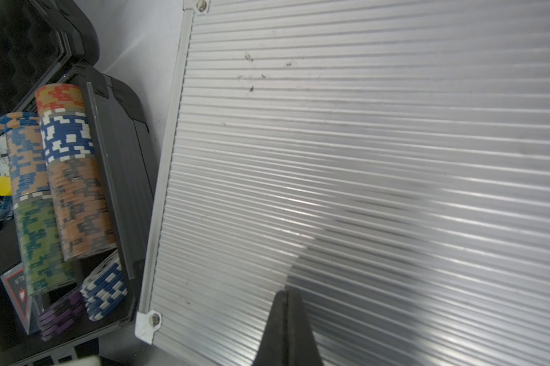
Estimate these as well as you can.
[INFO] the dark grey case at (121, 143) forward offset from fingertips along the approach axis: 109 mm
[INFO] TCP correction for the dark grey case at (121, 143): left 145 mm, up 37 mm
